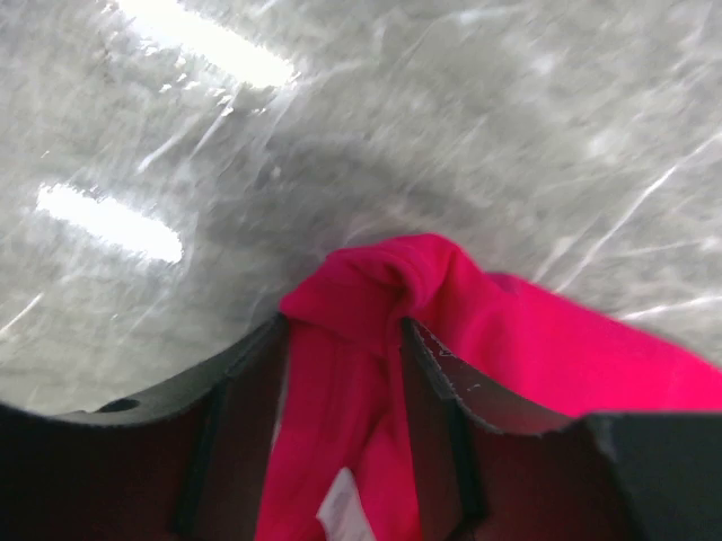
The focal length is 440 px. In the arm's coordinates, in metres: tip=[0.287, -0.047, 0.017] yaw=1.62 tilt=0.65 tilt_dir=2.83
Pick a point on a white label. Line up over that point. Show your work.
White label: at (342, 515)
Spot straight below the gripper: (339, 321)
Gap right in the picture ≈ -0.001 m
Gap up in the picture ≈ -0.076 m
Picture right, in the arm's axes = (cos(yaw), sin(yaw)) = (cos(1.62), sin(1.62)) = (-0.049, 0.999)
Picture up, in the arm's axes = (-sin(yaw), cos(yaw)) = (-0.999, -0.049)
Move = gap right · picture right + gap up · picture up = -0.001 · (-0.049, 0.999) + (-0.076) · (-0.999, -0.049) = (0.076, 0.003) m
New position = tip + move = (0.287, -0.047) + (0.076, 0.003) = (0.363, -0.044) m
Length of the move = √(0.076² + 0.003²) = 0.076 m
Lined up before moving (within 0.02 m)? 0.076 ≥ 0.02, so no
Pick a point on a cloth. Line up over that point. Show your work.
Cloth: at (575, 361)
Spot straight below the gripper: (339, 321)
Gap right in the picture ≈ 0.097 m
Gap up in the picture ≈ -0.024 m
Picture right, in the arm's axes = (cos(yaw), sin(yaw)) = (cos(1.62), sin(1.62)) = (-0.049, 0.999)
Picture up, in the arm's axes = (-sin(yaw), cos(yaw)) = (-0.999, -0.049)
Move = gap right · picture right + gap up · picture up = 0.097 · (-0.049, 0.999) + (-0.024) · (-0.999, -0.049) = (0.019, 0.098) m
New position = tip + move = (0.287, -0.047) + (0.019, 0.098) = (0.306, 0.051) m
Length of the move = √(0.019² + 0.098²) = 0.100 m
Lined up before moving (within 0.02 m)? 0.100 ≥ 0.02, so no
